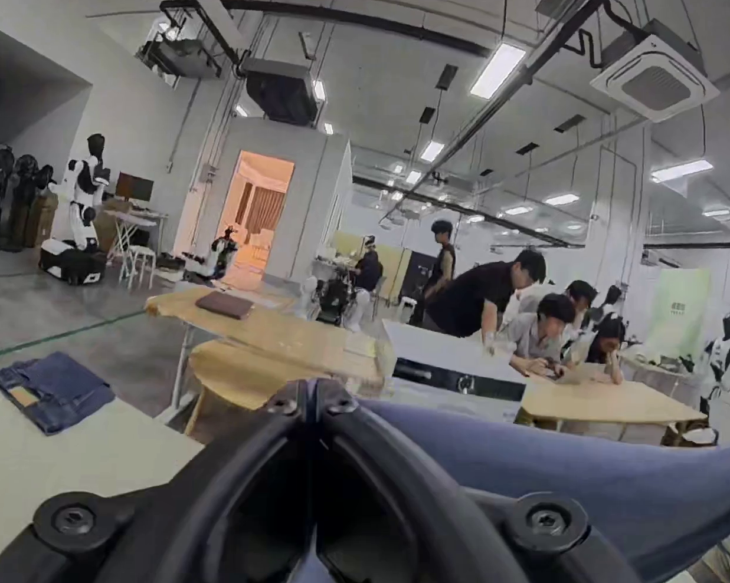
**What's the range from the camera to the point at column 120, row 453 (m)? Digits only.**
0.58

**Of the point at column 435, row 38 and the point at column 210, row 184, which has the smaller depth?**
point at column 435, row 38

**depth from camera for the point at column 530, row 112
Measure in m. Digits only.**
6.64

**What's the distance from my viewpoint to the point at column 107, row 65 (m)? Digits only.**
2.90

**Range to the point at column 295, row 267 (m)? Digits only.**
6.09

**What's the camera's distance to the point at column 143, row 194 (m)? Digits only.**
4.33

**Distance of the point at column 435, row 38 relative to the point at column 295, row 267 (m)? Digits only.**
4.43

